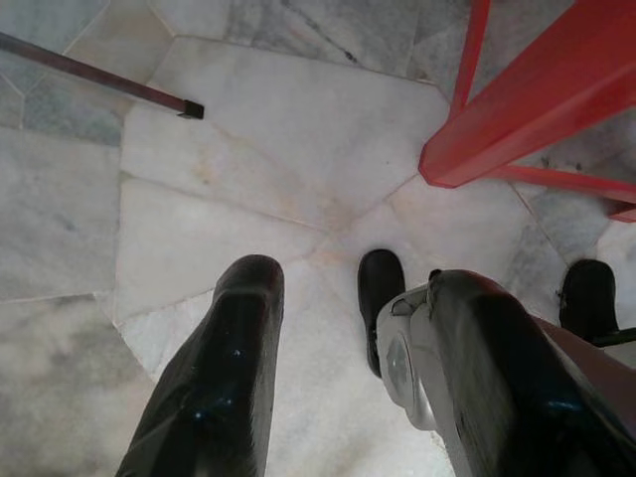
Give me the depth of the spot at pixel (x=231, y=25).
The depth is 63.5 cm.
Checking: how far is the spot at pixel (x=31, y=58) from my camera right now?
The depth is 43.5 cm.
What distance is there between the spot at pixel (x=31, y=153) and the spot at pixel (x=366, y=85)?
It comes to 55.6 cm.
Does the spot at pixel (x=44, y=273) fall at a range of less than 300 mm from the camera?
no
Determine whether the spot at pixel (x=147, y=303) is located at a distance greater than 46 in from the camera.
no
